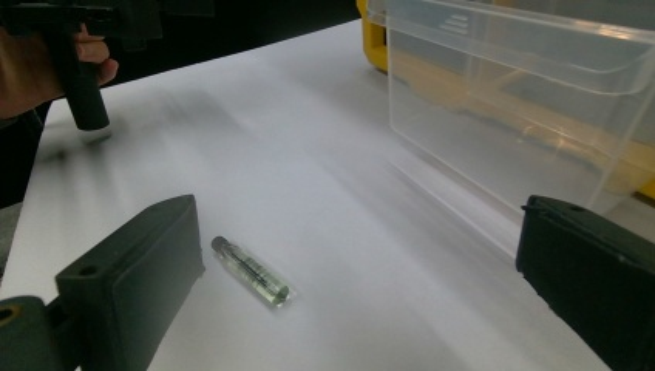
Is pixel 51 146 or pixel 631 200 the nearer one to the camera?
pixel 631 200

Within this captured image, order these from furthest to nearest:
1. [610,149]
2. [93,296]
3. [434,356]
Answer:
[434,356] > [610,149] > [93,296]

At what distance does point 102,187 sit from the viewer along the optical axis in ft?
0.775

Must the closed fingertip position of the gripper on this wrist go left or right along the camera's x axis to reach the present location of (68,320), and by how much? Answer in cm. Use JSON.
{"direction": "left", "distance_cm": 5.2}

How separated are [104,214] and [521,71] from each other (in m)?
0.241

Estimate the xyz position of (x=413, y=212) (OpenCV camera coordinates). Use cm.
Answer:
(4.8, 1.5, 18.8)

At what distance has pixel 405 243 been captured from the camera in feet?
0.566

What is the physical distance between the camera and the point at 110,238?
0.068 metres

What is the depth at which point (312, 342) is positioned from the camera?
0.139m

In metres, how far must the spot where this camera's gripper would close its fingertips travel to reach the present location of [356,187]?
0.097

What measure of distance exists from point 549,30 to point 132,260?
0.403ft

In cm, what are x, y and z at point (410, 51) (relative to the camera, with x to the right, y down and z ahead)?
(4.1, -6.6, 16.5)

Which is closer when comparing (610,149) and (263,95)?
(610,149)

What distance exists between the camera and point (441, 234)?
6.86 inches

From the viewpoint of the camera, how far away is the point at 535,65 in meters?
0.102

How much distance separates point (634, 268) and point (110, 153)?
31.4 centimetres

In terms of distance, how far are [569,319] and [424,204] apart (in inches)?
4.59

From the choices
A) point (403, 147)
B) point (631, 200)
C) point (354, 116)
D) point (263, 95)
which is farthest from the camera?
point (263, 95)

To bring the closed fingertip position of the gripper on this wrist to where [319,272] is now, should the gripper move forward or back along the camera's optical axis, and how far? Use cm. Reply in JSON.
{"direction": "forward", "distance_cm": 5.2}

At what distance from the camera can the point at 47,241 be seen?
0.659ft

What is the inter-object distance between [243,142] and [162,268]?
0.198m

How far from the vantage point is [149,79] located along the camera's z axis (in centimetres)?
38.7

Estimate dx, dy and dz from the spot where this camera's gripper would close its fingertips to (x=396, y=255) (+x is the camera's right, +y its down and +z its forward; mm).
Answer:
(26, 29, 55)

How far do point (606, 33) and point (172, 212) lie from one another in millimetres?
119

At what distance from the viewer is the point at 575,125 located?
111mm

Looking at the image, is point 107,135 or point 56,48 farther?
point 107,135

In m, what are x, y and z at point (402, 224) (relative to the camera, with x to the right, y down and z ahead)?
(0.041, 0.022, 0.182)
